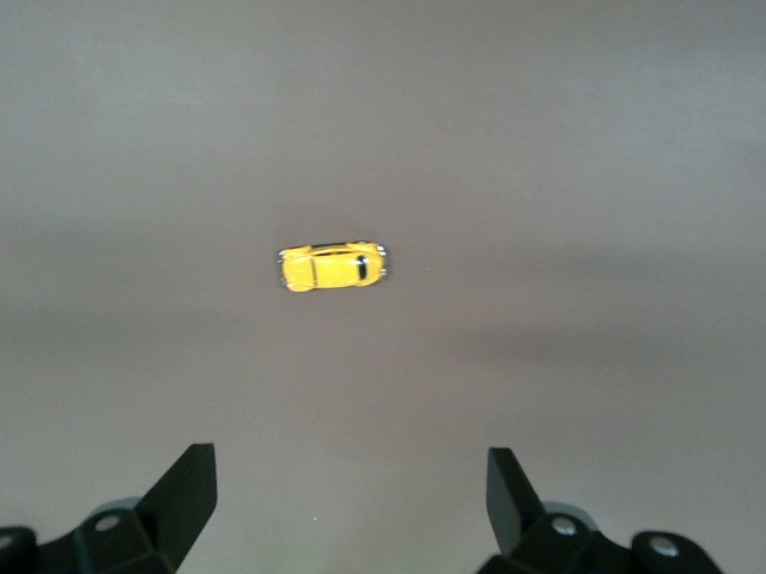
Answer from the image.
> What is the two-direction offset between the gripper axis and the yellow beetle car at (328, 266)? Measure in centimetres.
4.4 left, 4.7 up
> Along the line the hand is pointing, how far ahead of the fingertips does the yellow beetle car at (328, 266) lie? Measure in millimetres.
312
